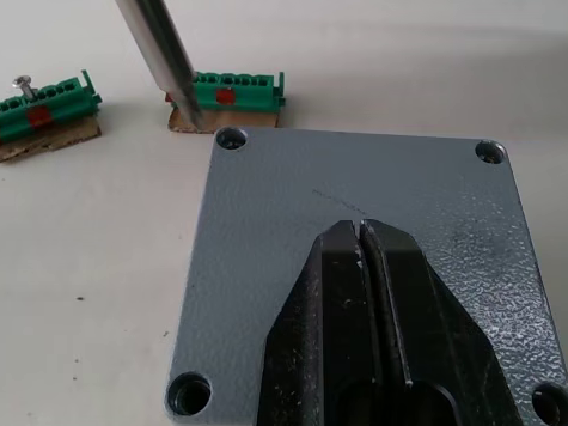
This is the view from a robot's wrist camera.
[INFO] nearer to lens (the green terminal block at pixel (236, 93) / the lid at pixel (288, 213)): The lid.
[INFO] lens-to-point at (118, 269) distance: 16.8 cm.
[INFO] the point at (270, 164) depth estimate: 11.8 cm.
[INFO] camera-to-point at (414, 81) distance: 22.4 cm.
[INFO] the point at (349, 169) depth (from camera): 11.7 cm.
